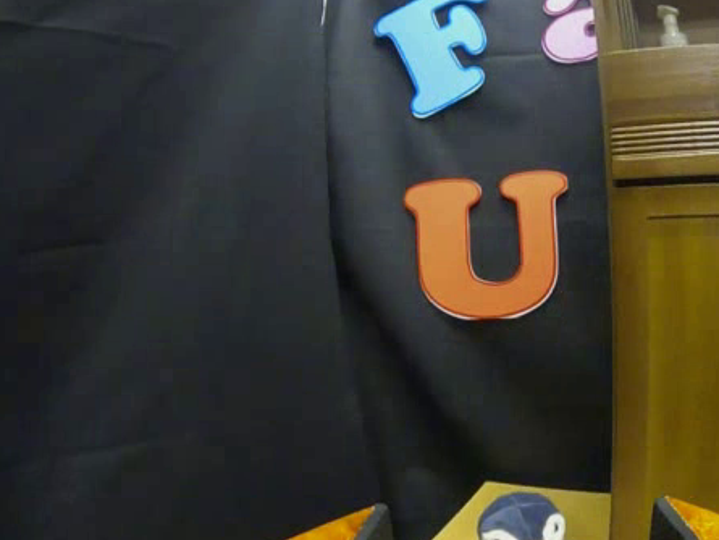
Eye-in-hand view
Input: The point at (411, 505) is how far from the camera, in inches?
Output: 41.1 in
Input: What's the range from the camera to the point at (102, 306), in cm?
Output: 69.2 cm
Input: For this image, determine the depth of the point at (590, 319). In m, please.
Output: 0.847 m
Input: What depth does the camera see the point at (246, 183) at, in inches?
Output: 34.0 in
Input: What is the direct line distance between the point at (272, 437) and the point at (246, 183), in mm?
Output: 483 mm
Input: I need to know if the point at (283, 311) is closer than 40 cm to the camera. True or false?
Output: False
